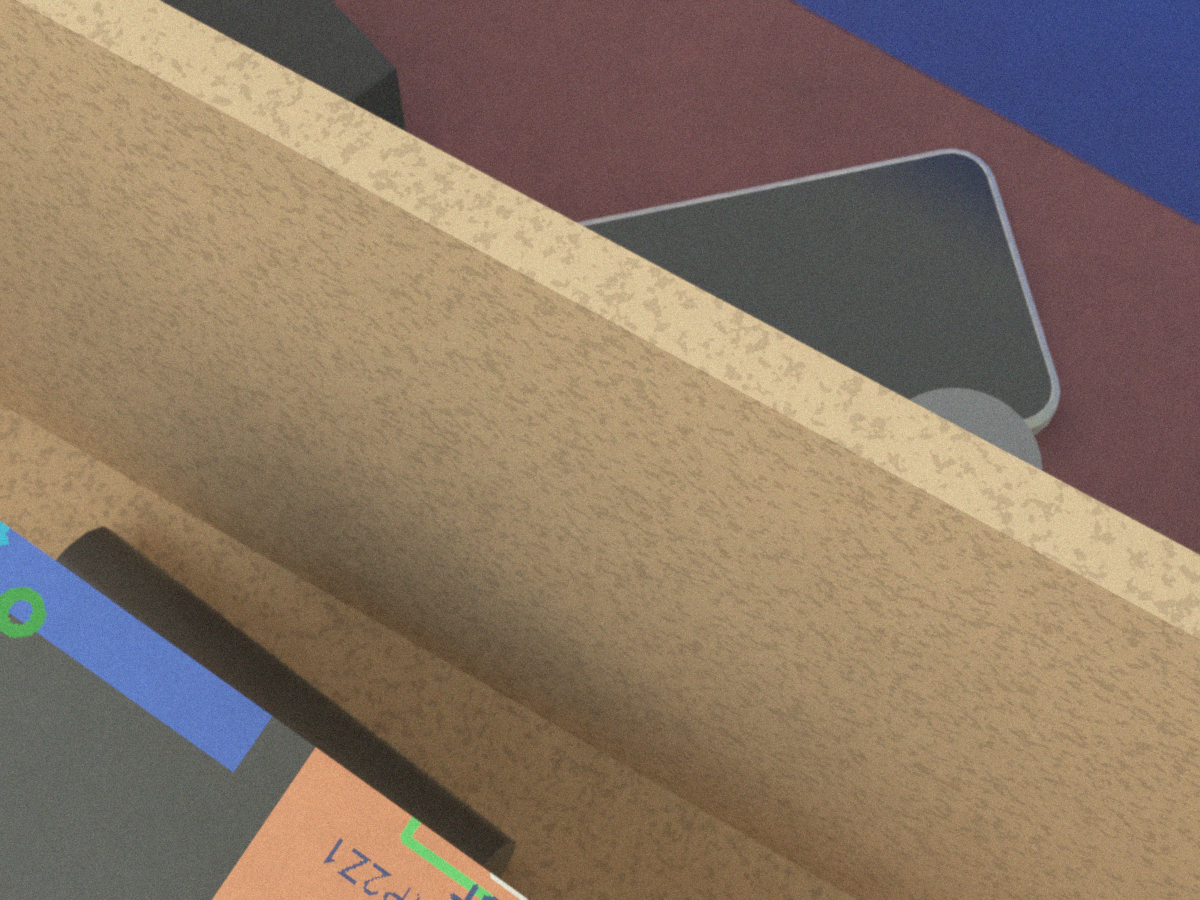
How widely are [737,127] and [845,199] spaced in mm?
35

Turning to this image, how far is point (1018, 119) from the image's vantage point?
1.04 m

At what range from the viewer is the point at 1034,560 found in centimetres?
34.5

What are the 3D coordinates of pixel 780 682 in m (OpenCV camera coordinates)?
(0.031, 0.040, 0.448)

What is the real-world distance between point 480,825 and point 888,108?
0.660ft

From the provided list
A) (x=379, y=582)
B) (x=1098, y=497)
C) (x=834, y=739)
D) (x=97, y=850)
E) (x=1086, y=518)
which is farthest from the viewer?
(x=1098, y=497)

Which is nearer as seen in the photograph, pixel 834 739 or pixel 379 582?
pixel 834 739

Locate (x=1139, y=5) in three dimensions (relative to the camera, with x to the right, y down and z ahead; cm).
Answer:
(19.0, -15.7, 93.0)

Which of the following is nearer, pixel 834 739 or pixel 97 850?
pixel 97 850

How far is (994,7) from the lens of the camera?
985 mm

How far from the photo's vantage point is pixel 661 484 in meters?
0.40

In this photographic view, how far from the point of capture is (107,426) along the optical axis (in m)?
0.55

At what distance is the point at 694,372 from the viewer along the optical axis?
35.4cm

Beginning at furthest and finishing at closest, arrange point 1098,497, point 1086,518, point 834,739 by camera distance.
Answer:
1. point 1098,497
2. point 834,739
3. point 1086,518

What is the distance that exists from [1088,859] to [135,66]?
0.20m

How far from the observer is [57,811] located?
38.9 cm

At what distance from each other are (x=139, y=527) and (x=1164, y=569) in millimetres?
292

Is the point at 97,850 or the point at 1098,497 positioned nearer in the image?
the point at 97,850

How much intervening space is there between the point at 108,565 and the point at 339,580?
0.157ft

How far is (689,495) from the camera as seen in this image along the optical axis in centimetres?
39.5

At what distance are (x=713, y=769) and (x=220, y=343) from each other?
0.13m

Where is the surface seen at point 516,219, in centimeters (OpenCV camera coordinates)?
(-1.1, -3.2, 36.1)

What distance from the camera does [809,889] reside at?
54.5cm
